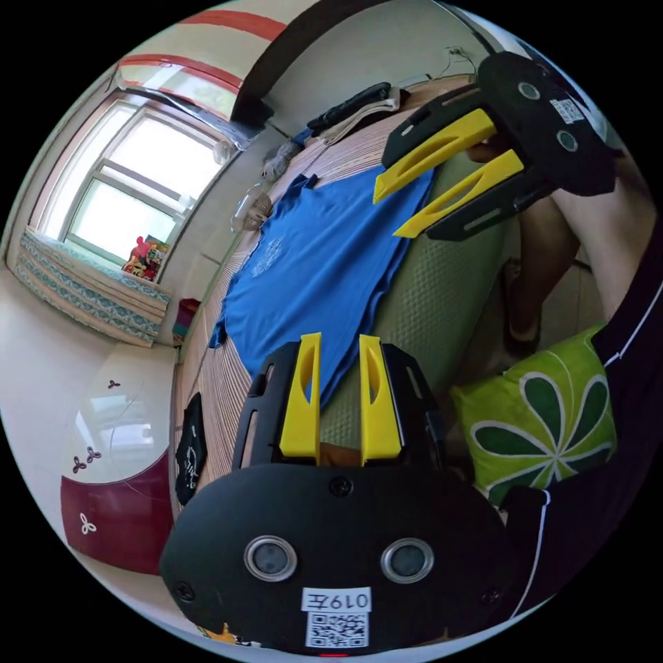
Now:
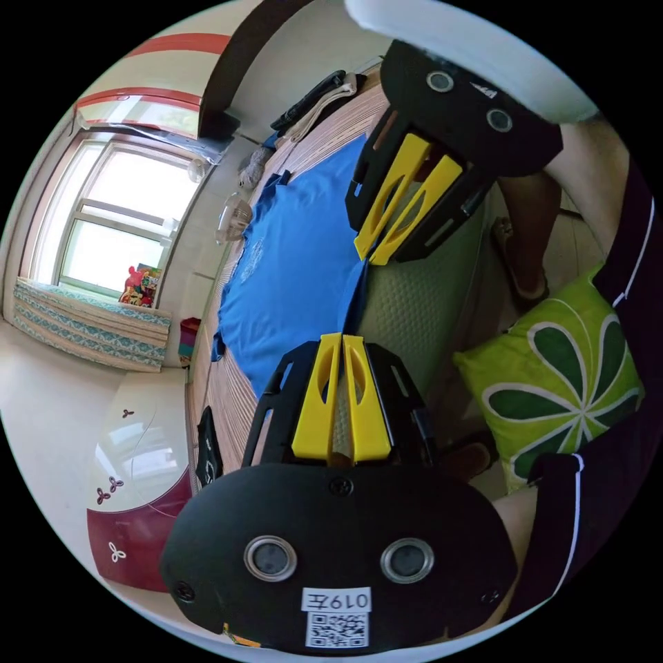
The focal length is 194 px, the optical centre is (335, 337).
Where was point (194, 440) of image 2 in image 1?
[177, 422]
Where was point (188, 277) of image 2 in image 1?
[195, 257]
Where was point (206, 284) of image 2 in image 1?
[212, 267]
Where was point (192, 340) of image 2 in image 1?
[188, 320]
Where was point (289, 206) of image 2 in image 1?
[313, 212]
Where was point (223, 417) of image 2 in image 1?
[215, 407]
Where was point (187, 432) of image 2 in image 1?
[171, 413]
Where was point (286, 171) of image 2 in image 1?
[314, 175]
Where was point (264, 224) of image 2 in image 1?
[284, 224]
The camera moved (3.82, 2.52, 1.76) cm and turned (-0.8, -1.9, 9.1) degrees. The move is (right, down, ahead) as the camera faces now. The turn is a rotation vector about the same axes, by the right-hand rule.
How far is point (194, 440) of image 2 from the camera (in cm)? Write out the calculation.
Same point in image 1: (177, 422)
Lens distortion: too large to triangulate
Depth ~ 136.0 cm
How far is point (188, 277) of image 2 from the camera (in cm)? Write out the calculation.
Same point in image 1: (195, 257)
Lens distortion: too large to triangulate
Depth ~ 226.0 cm
